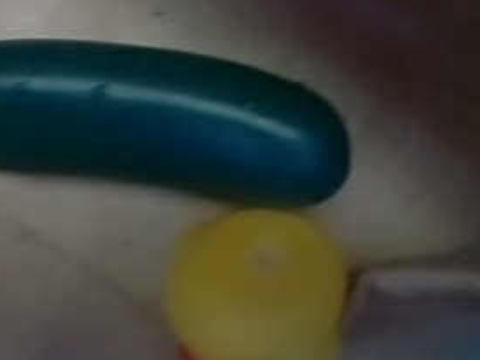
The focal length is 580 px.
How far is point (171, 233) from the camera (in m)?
0.12
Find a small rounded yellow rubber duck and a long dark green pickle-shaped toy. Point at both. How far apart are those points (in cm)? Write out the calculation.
Small rounded yellow rubber duck: pixel (259, 296), depth ≈ 9.5 cm
Long dark green pickle-shaped toy: pixel (138, 119), depth ≈ 9.2 cm
Offset in the image plane ≈ 3.4 cm
Depth offset = 9.5 − 9.2 = 0.3 cm
Distance = √(offset in the image plane² + depth offset²) = √(3.4² + 0.3²) = 3.4 cm
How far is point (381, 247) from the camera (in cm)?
11.7
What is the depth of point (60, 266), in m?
0.12
